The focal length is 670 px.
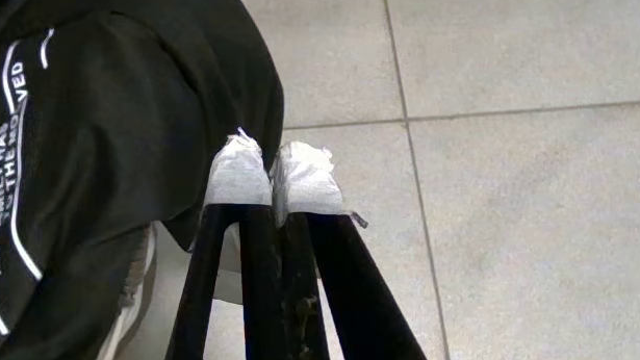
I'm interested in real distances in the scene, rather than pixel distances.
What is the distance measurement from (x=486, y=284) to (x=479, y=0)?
0.308 m

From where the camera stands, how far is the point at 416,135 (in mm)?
700

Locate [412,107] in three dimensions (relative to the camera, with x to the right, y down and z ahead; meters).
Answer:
(0.091, -0.074, 0.709)

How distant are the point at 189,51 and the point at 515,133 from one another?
512 millimetres

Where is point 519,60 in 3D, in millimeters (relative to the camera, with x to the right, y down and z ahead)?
(204, -124, 740)

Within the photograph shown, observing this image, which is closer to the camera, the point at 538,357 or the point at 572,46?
the point at 538,357

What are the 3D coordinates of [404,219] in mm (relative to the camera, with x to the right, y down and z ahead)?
(79, 38, 669)

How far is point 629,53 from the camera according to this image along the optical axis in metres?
0.757

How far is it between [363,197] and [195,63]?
421 millimetres

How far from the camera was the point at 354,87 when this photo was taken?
27.92 inches

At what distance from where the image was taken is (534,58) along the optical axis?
74.3 cm

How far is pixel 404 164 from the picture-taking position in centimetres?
68.8

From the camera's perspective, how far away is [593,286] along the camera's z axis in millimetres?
671

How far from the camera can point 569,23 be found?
2.497 ft

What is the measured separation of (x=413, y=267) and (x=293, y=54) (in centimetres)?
25.0

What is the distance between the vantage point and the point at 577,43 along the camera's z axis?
0.754 meters

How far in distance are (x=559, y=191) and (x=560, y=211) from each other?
0.020 m

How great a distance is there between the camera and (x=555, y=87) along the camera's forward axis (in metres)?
0.734

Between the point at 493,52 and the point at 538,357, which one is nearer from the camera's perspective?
the point at 538,357

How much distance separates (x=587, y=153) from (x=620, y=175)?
0.037m
